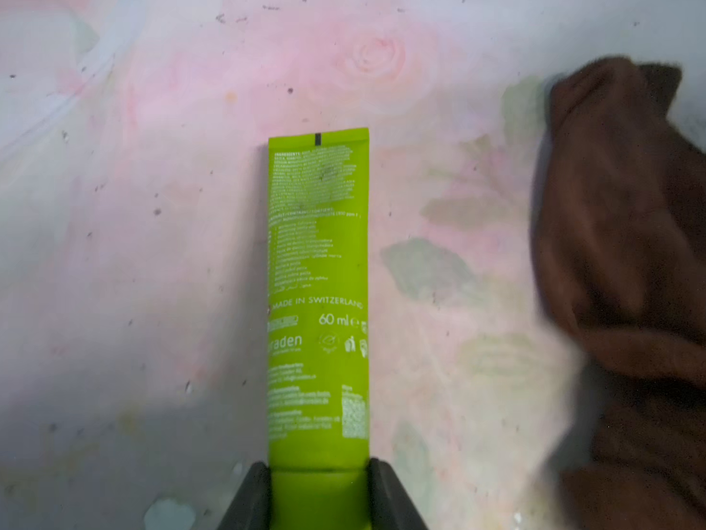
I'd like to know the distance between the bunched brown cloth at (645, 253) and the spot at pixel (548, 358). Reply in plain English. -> The distance is about 62 mm.
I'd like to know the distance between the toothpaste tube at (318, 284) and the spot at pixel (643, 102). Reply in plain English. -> The distance is about 208 mm.
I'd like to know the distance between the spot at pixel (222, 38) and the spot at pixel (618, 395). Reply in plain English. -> The distance is about 256 mm.
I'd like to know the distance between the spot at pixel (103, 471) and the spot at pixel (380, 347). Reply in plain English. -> The distance is about 116 mm.
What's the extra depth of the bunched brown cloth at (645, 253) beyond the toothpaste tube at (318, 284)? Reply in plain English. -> That's about 58 mm.
